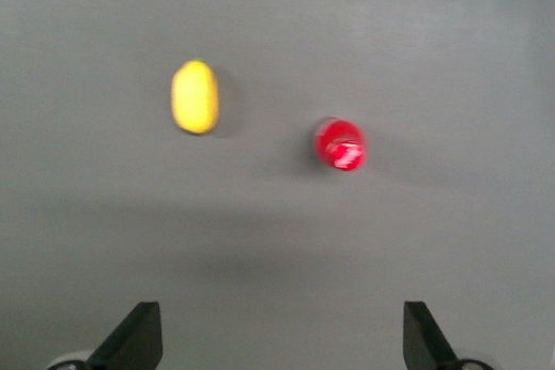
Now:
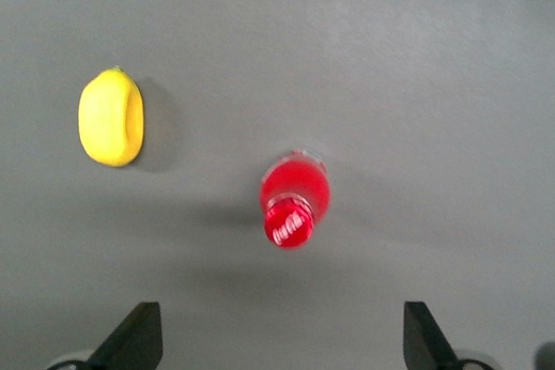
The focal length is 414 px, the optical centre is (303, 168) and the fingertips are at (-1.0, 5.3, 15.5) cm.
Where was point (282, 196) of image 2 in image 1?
[339, 140]
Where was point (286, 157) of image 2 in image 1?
[327, 120]
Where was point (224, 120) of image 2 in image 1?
[277, 96]
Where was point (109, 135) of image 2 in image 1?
[196, 109]
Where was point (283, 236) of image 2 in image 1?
[343, 163]
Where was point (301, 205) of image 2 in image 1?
[353, 146]
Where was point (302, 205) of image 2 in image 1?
[353, 144]
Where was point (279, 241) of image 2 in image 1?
[341, 166]
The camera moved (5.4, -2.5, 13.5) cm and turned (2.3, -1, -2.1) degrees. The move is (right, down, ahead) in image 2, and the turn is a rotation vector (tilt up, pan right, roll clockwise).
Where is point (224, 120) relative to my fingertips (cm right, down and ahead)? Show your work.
Same point in image 1: (277, 96)
Lens distortion: small
Without the rotation = (277, 96) rotated by (-2.3, 1, 2.1) degrees = (287, 112)
Parallax in x = 287 - 224 = 63 px
Pixels from centre = 287 - 303 = -16 px
Depth = (focal length * move right - pixels from centre * move ahead) / parallax = (414 * 5.4 - (-16) * 13.5) / 63 = (2235.6 - (-216)) / 63 = 2451.6 / 63 = 38.9 cm
Right of the camera = (x - centre x) * depth / focal length = (224 - 303) * 38.9 / 414 = -7.4 cm
Down from the camera = (y - centre y) * depth / focal length = (120 - 168) * 38.9 / 414 = -4.5 cm
From the fingertips = (right, down, depth) - fingertips = (-7.4, -4.5, 38.9) - (-1.0, 5.3, 15.5) = (-6.4, -9.8, 23.4) cm
If I closed now, would that point be between the fingertips? no
